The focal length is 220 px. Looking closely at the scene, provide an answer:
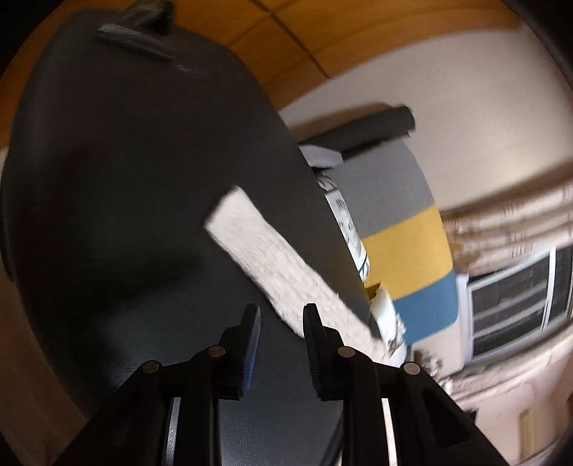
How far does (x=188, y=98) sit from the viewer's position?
22.7 cm

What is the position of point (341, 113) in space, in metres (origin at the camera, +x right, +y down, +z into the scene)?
(0.351, -0.785, 1.048)

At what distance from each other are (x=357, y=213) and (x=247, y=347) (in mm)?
980

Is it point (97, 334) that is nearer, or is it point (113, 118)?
point (97, 334)

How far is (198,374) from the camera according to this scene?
0.209 feet

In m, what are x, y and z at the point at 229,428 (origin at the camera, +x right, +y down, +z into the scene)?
(-0.040, 0.139, 0.130)

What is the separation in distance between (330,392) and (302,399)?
7.24 inches

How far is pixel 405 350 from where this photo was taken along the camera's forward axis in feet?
3.382

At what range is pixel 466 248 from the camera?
3.002 feet

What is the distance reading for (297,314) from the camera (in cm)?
24.7

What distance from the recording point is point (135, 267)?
0.127 meters

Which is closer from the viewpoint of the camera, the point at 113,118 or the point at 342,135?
the point at 113,118

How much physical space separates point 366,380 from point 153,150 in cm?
22.8

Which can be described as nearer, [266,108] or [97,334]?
[97,334]

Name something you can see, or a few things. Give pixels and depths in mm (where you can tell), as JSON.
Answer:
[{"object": "window", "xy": [519, 297]}, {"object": "dark table", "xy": [125, 179], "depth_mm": 137}]

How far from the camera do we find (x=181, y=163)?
0.191 m

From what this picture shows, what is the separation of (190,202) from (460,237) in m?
1.322

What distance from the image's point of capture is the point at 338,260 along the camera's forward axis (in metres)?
0.445
